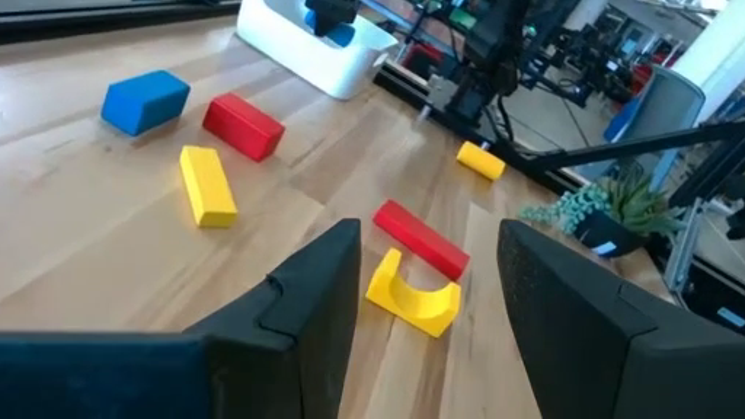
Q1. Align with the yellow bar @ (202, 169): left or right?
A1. left

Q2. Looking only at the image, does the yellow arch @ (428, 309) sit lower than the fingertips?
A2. yes

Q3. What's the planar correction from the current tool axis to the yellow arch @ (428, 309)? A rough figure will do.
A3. right: 1 inch and down: 6 inches

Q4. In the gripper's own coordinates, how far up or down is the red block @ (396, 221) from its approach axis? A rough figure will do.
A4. down: 5 inches

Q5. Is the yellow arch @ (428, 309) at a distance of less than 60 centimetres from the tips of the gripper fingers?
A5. yes

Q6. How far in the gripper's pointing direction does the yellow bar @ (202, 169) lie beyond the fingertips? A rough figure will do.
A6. 9 inches

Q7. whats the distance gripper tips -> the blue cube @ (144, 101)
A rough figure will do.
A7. 12 inches

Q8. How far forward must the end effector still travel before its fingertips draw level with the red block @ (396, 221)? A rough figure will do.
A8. 11 inches

